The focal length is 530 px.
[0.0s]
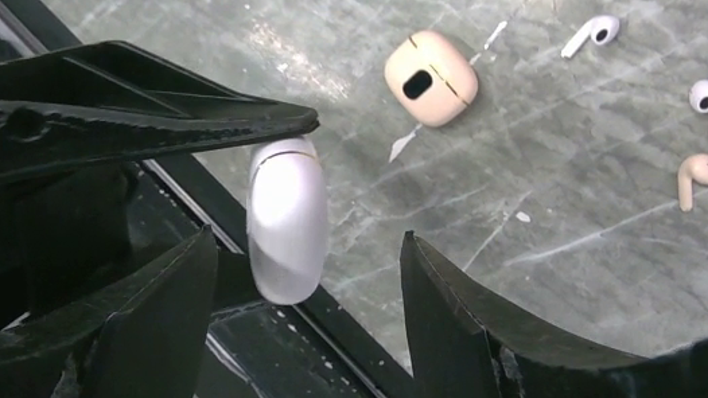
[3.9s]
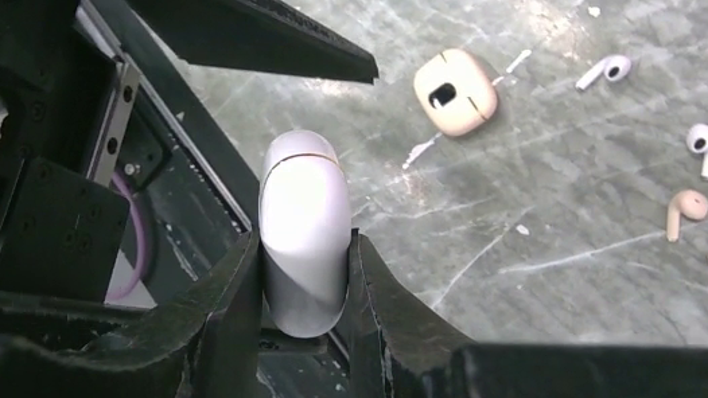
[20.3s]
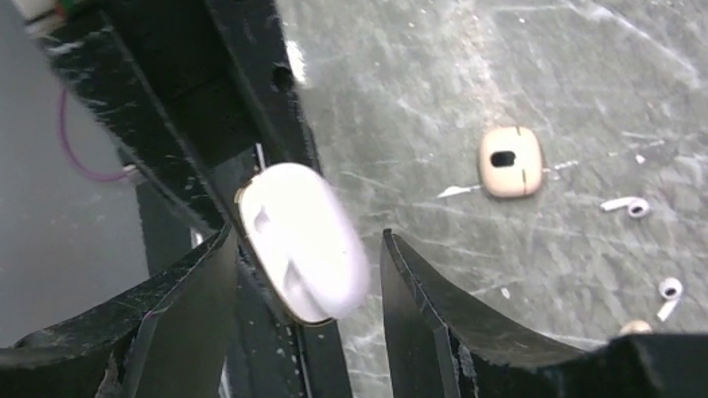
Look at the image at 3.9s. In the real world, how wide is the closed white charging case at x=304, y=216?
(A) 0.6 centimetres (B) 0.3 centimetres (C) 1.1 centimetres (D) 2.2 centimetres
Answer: (D) 2.2 centimetres
